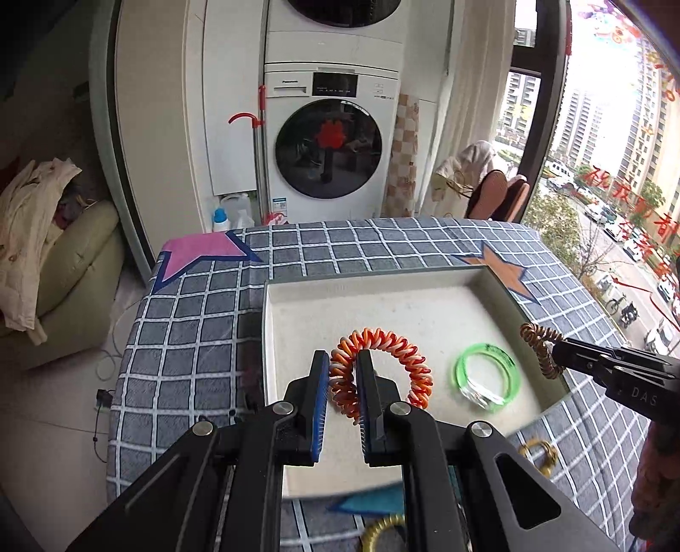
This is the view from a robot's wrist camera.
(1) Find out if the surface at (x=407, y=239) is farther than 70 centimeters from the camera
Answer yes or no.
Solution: No
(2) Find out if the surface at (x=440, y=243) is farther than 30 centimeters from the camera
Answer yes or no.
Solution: Yes
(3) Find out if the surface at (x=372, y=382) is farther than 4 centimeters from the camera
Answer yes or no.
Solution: Yes
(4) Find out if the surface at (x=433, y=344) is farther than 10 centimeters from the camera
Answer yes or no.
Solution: Yes
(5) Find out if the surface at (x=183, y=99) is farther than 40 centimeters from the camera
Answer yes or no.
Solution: Yes
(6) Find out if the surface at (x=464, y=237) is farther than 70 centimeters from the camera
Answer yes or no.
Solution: No
